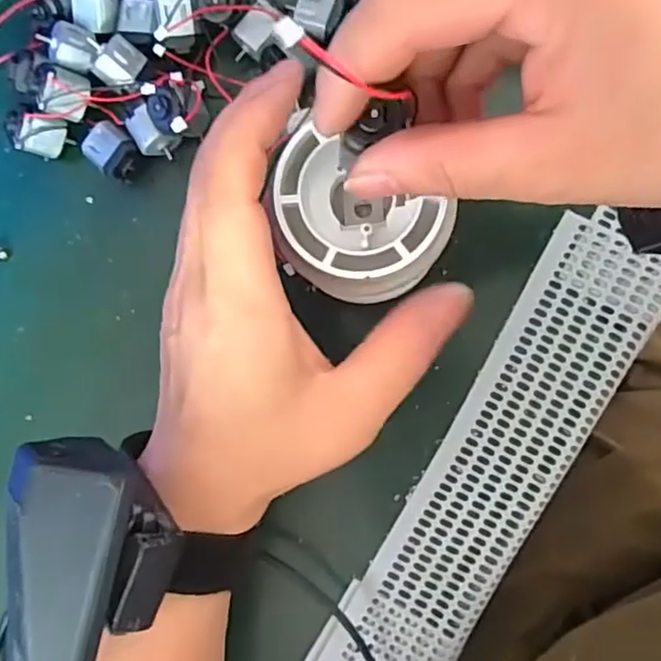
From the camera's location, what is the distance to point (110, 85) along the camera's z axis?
10.67 inches

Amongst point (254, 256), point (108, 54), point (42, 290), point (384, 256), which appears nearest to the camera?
point (254, 256)

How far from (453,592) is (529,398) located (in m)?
0.090

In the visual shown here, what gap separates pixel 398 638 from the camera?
27.9 centimetres

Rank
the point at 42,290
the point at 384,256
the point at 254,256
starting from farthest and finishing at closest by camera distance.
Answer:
1. the point at 42,290
2. the point at 384,256
3. the point at 254,256

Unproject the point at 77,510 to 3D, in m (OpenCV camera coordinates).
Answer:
(-0.068, 0.048, 0.171)

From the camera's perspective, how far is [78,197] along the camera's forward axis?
0.291 meters

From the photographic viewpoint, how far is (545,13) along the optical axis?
0.120m

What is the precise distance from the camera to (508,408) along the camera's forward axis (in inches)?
10.89

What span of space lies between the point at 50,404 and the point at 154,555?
144 mm

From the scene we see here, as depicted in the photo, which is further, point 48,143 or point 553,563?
point 553,563

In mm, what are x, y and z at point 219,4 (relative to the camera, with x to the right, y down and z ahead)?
(-46, -134, 259)

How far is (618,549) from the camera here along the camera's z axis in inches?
12.00

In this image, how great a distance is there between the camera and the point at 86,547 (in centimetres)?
17.4

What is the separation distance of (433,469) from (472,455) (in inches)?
0.70

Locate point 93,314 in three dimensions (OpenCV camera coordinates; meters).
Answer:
(-0.111, -0.008, 0.295)

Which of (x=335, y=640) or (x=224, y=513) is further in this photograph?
(x=335, y=640)

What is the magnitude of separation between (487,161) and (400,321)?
0.055 meters

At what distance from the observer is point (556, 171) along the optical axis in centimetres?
14.2

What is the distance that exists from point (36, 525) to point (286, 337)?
0.084m

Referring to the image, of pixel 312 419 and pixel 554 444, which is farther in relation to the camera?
pixel 554 444

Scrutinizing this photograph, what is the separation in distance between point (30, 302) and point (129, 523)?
0.518 ft

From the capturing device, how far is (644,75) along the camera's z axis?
0.120 metres
